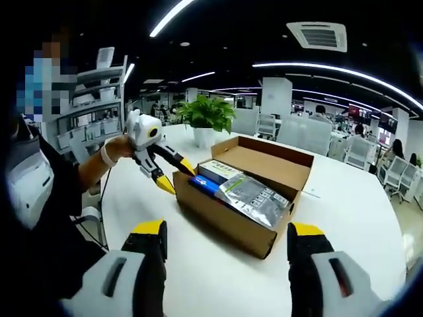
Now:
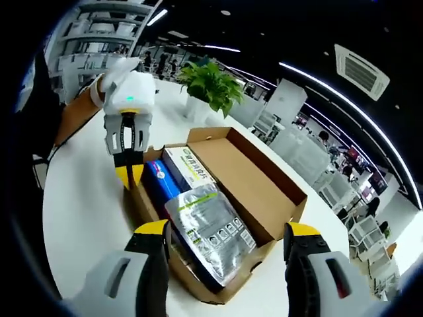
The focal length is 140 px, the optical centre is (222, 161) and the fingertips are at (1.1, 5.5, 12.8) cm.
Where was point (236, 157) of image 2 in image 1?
[252, 154]
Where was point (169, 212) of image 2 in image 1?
[218, 197]
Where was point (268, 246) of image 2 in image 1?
[296, 196]
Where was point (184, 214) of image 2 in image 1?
[229, 194]
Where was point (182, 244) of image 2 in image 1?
[234, 210]
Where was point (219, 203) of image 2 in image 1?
[250, 182]
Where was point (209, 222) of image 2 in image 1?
[247, 194]
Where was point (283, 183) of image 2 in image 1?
[293, 157]
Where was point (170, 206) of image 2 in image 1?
[218, 193]
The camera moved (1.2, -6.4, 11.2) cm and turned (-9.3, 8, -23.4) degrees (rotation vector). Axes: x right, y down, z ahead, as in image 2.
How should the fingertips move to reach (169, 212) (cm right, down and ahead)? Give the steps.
In image 1: (218, 197)
Lens distortion: too large to triangulate
Estimated depth ≈ 19.3 cm
Right of the camera ≈ -8.0 cm
Down from the camera ≈ 7.8 cm
From the fingertips = (right, down, depth) - fingertips = (-8.0, 7.8, 19.3) - (1.1, 5.5, 12.8) = (-9.1, 2.3, 6.5) cm
Between the fingers? no
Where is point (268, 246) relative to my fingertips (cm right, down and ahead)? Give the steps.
In image 1: (296, 196)
Lens distortion: too large to triangulate
Estimated depth ≈ 20.2 cm
Right of the camera ≈ 8.0 cm
Down from the camera ≈ 15.0 cm
From the fingertips = (right, down, depth) - fingertips = (8.0, 15.0, 20.2) - (1.1, 5.5, 12.8) = (6.9, 9.5, 7.4) cm
Between the fingers? no
